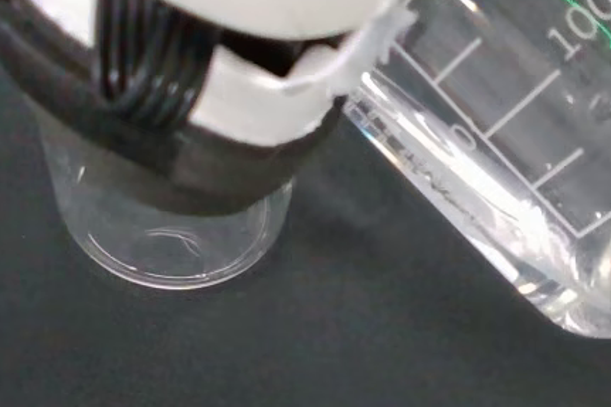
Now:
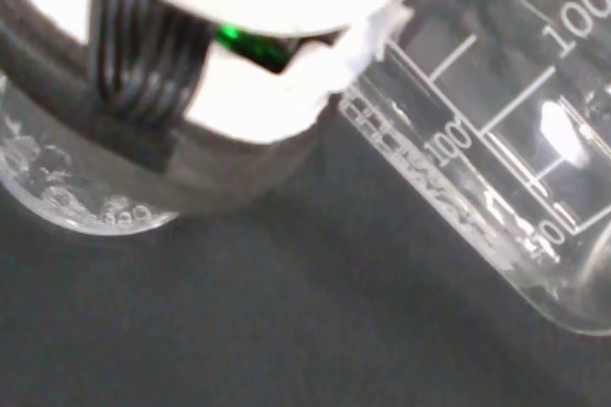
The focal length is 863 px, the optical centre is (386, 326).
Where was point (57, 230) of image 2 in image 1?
[143, 291]
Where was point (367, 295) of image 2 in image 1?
[466, 315]
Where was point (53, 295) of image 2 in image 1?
[145, 353]
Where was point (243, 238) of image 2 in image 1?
[327, 276]
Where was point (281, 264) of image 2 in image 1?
[370, 295]
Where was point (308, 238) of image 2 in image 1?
[394, 267]
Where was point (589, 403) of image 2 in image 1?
out of view
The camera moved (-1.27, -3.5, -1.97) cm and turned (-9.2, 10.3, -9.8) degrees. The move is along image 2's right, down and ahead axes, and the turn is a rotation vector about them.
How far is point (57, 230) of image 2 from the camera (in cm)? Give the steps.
Match in image 1: (143, 291)
Lens distortion: small
Without the rotation = (143, 291) rotated by (9.2, -10.3, 9.8) degrees = (-20, 83)
Disparity in y = 83 - 230 = -147 px
Pixels from centre = 83 - 326 = -243 px
Depth = (focal length * move down - pixels from centre * move ahead) / disparity = (863 * (-3.5) - (-243) * (-1.97)) / (-147) = (-3020.5 - 478.71) / (-147) = -3499.21 / (-147) = 23.8 cm
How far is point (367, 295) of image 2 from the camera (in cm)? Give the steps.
Match in image 1: (466, 315)
Lens distortion: small
Without the rotation = (466, 315) rotated by (9.2, -10.3, 9.8) degrees = (324, 176)
Disparity in y = 176 - 295 = -119 px
Pixels from centre = 176 - 326 = -150 px
Depth = (focal length * move down - pixels from centre * move ahead) / disparity = (863 * (-3.5) - (-150) * (-1.97)) / (-119) = (-3020.5 - 295.5) / (-119) = -3316 / (-119) = 27.9 cm
